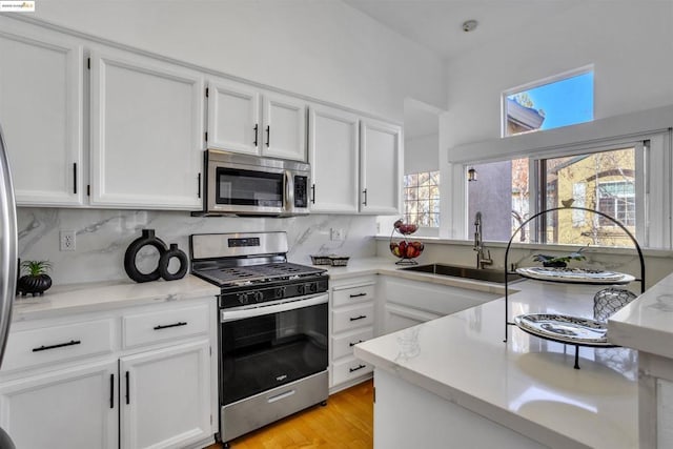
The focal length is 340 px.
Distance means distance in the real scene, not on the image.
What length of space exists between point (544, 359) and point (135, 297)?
1.67 metres

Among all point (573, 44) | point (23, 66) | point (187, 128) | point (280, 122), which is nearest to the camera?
point (23, 66)

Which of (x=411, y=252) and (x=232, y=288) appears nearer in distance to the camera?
(x=232, y=288)

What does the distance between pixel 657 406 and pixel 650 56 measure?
10.1 feet

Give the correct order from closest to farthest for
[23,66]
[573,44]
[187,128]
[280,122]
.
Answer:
1. [23,66]
2. [187,128]
3. [280,122]
4. [573,44]

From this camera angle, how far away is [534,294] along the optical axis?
67.9 inches

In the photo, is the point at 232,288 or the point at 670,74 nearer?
the point at 232,288

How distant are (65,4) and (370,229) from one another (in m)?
2.74

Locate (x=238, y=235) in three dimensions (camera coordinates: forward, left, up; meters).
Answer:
(2.50, 0.73, -0.08)

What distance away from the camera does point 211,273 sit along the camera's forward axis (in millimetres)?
2170

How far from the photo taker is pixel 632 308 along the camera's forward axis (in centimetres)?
59

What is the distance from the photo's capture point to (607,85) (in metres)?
2.69

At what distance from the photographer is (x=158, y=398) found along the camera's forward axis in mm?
1649

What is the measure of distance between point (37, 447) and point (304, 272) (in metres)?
1.44

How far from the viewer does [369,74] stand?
10.1ft

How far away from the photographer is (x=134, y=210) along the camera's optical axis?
209cm

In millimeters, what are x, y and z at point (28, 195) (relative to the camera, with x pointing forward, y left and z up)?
(1568, 1431, 137)

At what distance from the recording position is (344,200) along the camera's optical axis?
9.23 ft

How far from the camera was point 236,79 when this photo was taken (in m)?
2.21

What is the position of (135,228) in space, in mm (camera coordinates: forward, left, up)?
(2113, 1262, -26)

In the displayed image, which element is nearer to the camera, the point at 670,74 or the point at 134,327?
the point at 134,327

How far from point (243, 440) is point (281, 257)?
1260mm

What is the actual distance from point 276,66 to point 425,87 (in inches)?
70.8
